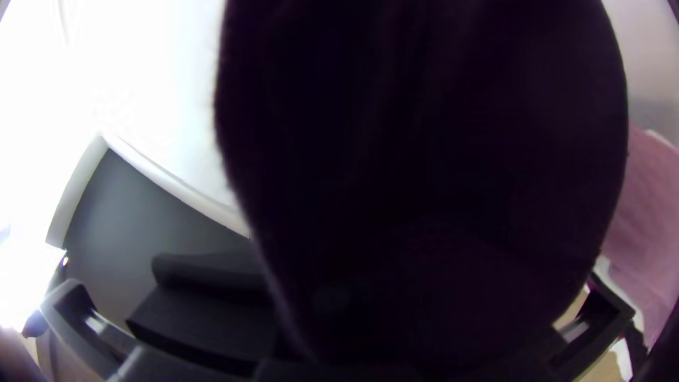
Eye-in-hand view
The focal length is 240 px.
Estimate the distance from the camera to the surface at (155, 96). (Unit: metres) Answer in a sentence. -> I'd estimate 0.51 m.
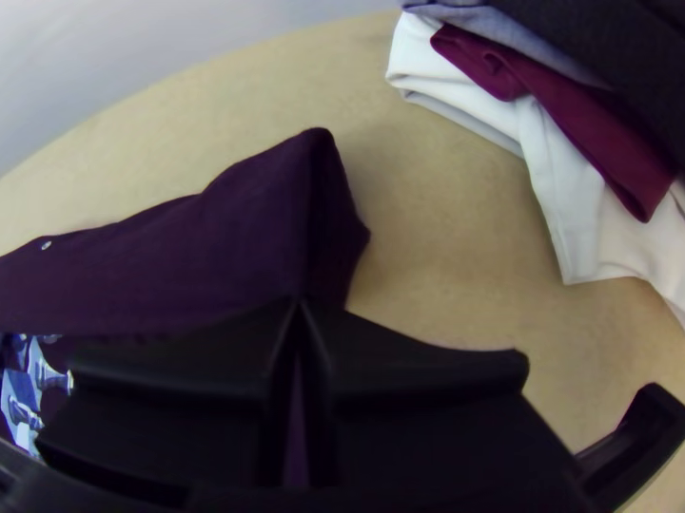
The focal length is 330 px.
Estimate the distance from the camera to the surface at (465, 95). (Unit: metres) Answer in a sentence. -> I'd estimate 0.15 m.
